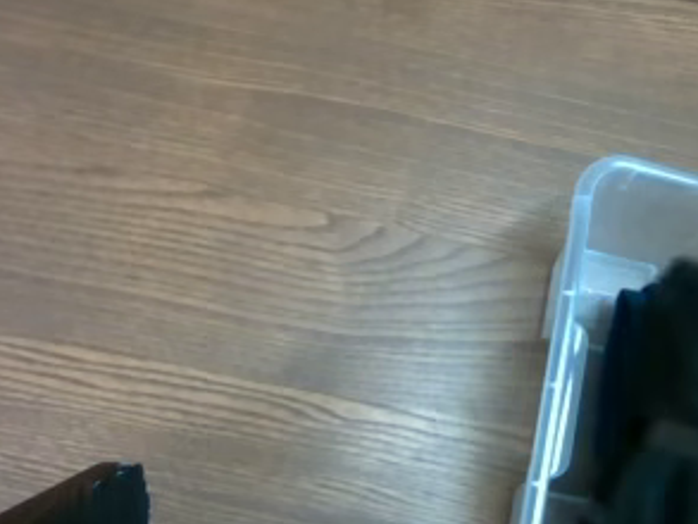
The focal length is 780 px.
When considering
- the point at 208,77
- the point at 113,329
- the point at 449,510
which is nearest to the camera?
the point at 449,510

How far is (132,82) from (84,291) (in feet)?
0.507

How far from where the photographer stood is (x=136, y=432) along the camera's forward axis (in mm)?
531

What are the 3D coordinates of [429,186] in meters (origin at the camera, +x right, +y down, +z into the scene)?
(0.061, -0.055, 0.567)

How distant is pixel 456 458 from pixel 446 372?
0.188ft

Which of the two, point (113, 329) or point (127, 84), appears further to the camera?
point (127, 84)

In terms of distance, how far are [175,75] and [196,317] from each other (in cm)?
18.1

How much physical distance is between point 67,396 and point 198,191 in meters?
0.155

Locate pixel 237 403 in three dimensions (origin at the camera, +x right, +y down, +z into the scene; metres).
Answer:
(-0.069, 0.092, 0.532)

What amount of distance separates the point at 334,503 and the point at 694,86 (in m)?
0.418

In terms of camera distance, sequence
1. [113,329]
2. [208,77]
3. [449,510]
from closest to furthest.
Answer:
[449,510] → [113,329] → [208,77]

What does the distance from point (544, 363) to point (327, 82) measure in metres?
0.262

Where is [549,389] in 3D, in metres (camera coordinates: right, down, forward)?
(0.104, 0.067, 0.395)

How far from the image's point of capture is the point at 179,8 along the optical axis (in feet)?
2.006

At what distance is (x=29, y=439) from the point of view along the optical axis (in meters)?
0.533

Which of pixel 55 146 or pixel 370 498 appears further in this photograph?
pixel 55 146

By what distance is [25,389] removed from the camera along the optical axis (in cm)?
54.1

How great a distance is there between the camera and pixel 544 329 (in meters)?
0.535

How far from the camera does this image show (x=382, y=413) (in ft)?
1.725

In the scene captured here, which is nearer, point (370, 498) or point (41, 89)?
point (370, 498)

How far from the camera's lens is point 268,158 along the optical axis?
577 mm

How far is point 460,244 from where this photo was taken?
0.555 m

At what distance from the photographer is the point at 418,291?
547 millimetres
